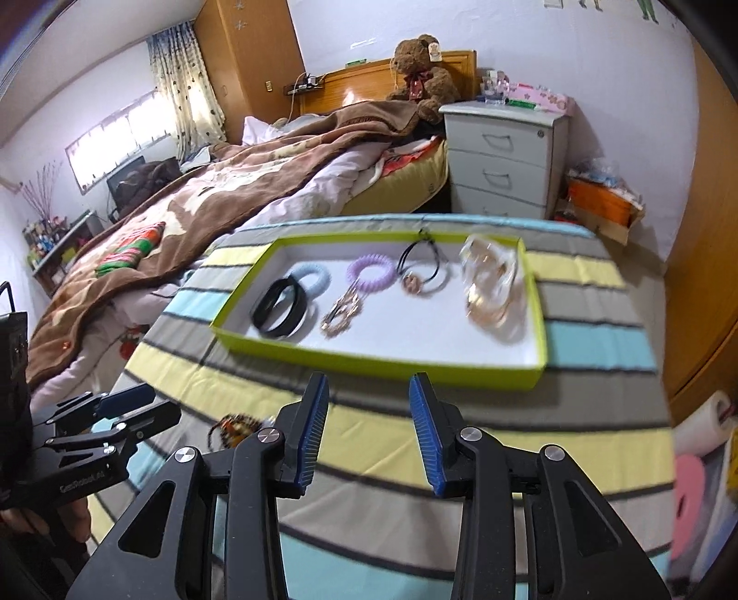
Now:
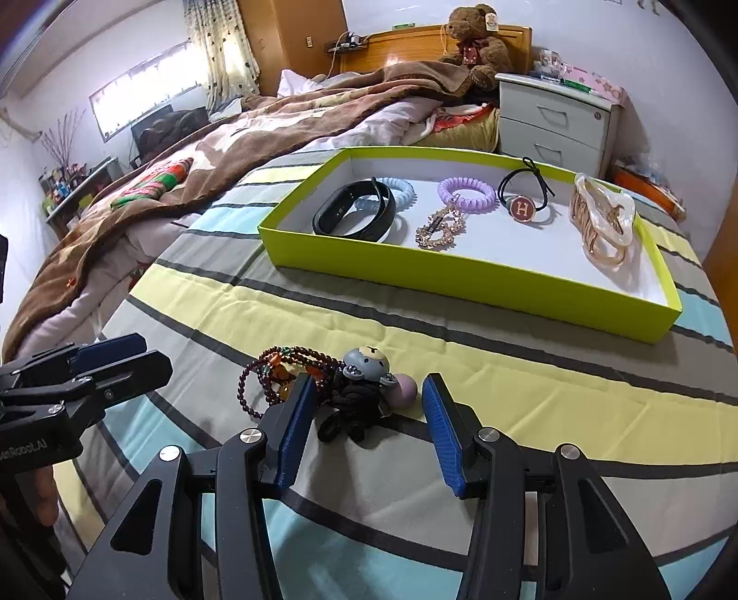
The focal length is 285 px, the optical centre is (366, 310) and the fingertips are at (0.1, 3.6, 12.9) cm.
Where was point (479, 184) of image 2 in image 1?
[383, 260]
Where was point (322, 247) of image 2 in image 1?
[251, 344]
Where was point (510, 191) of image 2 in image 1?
[411, 261]
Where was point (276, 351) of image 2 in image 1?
[229, 417]
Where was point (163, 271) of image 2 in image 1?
[149, 350]
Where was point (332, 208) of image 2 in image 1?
[262, 304]
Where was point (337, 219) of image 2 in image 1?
[267, 312]
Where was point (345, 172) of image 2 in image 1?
[280, 258]
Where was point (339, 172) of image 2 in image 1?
[273, 262]
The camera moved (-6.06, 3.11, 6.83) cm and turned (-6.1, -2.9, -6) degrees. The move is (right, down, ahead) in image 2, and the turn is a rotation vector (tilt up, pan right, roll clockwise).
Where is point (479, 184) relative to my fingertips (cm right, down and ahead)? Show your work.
Match in image 1: (383, 260)
Lens distortion: too large to triangulate
Estimated depth ≈ 22.1 cm
Right of the camera ≈ 10.0 cm
Down from the camera ≈ -11.2 cm
From the fingertips = (right, down, depth) - fingertips = (10.0, -11.2, 22.1) - (0.1, 3.6, 12.9) = (9.9, -14.8, 9.2) cm
Between the fingers? no
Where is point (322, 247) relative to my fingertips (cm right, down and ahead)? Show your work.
Match in image 1: (251, 344)
Lens distortion: too large to triangulate
Estimated depth ≈ 16.2 cm
Right of the camera = (x - centre x) * depth / focal length = (322 - 366) * 16.2 / 285 = -2.5 cm
Down from the camera = (y - centre y) * depth / focal length = (247 - 310) * 16.2 / 285 = -3.6 cm
From the fingertips = (right, down, depth) - fingertips = (-2.5, -3.6, 16.2) - (0.1, 3.6, 12.9) = (-2.6, -7.2, 3.3) cm
Between the fingers? no
